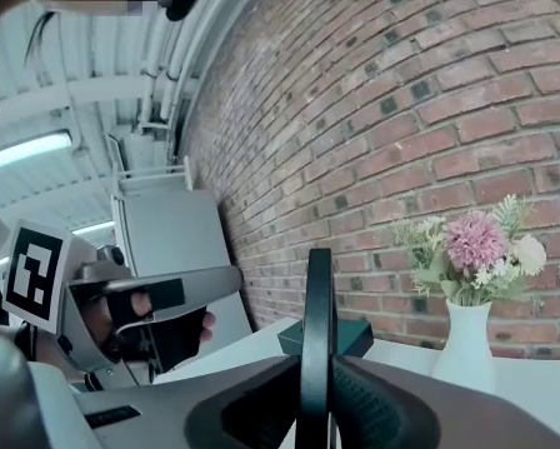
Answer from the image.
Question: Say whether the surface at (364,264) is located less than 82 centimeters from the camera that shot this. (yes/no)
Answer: Yes

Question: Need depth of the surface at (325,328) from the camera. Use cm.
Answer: The camera is 9.4 centimeters from the surface at (325,328).

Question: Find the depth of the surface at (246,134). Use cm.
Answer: It's roughly 90.9 centimeters from the lens.

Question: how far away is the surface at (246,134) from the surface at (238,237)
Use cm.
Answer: They're about 55.0 centimeters apart.

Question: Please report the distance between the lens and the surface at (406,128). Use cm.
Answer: Somewhere near 34.9 centimeters.

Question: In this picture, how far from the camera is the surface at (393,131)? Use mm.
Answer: Its depth is about 377 millimeters.

